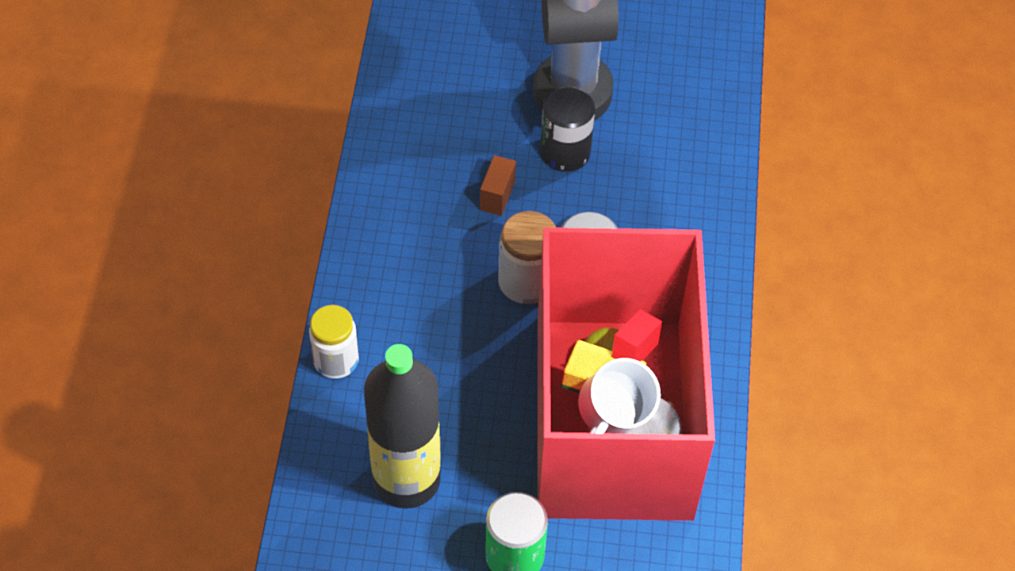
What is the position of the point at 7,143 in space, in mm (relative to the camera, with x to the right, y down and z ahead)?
(-1007, -287, 3494)

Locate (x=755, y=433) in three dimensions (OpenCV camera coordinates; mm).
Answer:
(453, 270, 3170)

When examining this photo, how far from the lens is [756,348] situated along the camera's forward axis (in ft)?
10.723

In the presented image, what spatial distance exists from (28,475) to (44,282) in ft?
1.345

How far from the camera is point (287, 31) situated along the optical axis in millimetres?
3669

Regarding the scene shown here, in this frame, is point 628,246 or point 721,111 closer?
point 628,246

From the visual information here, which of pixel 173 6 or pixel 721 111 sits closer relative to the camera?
pixel 721 111

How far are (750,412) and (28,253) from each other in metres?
1.413

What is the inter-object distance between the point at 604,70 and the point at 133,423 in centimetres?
115.7

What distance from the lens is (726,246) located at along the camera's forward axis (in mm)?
2454

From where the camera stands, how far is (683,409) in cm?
229.4

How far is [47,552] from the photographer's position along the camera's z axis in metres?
3.016

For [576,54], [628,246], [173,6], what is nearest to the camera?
[628,246]

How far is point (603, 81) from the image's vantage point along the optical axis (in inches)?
101.06

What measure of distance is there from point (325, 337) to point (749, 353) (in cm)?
57.7

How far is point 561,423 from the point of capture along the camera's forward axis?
229.1cm

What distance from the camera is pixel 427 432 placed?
2078 mm
